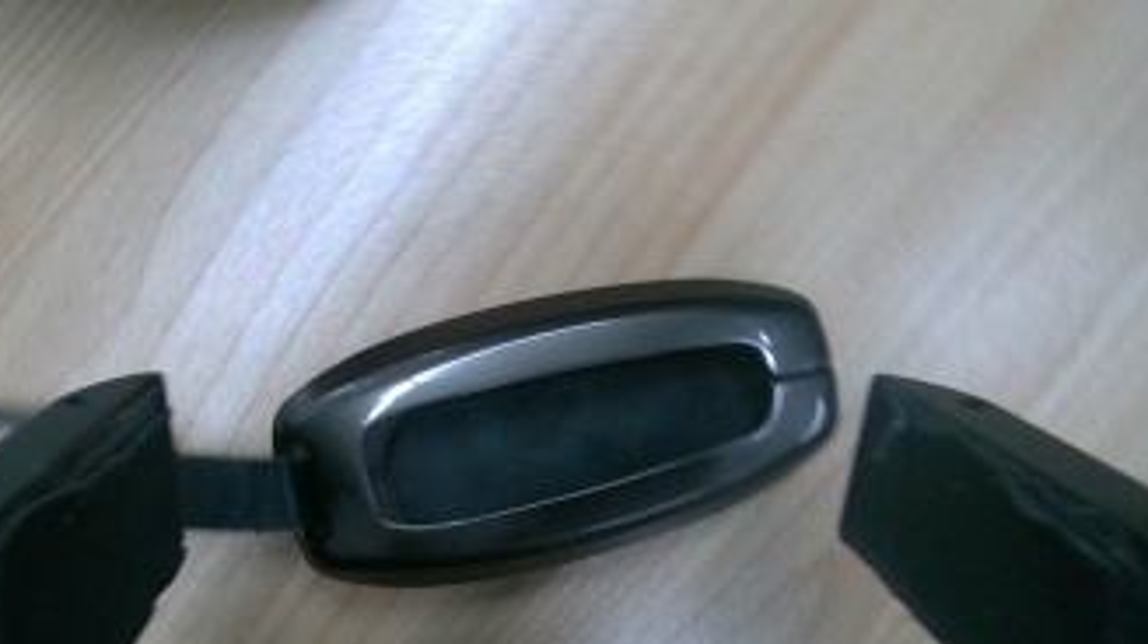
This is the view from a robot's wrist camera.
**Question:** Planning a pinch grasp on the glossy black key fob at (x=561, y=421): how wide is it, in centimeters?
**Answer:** Roughly 4.1 centimeters.

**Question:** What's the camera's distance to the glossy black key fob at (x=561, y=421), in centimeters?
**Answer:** Maybe 12.1 centimeters.

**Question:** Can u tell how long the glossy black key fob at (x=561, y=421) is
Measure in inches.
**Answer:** I'd guess 3.4 inches.

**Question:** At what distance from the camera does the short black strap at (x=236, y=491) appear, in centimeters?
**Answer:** The camera is 11.7 centimeters from the short black strap at (x=236, y=491).

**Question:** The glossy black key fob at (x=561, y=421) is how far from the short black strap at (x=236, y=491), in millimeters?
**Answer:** Looks like 52 millimeters.

